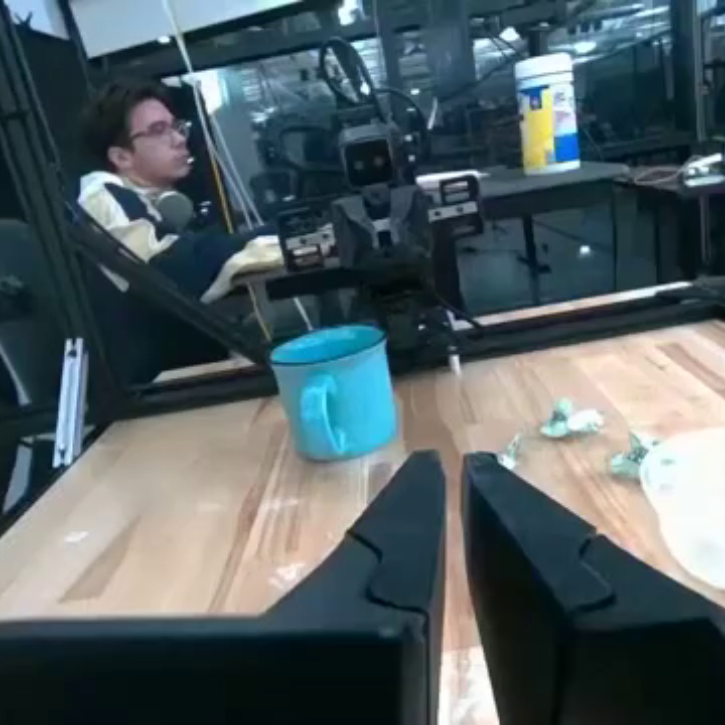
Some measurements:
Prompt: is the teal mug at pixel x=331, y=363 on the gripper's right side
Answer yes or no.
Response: no

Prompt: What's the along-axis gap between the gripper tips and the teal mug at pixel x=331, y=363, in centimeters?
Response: about 40.4 centimeters

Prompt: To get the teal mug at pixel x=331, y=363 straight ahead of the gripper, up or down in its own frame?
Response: down

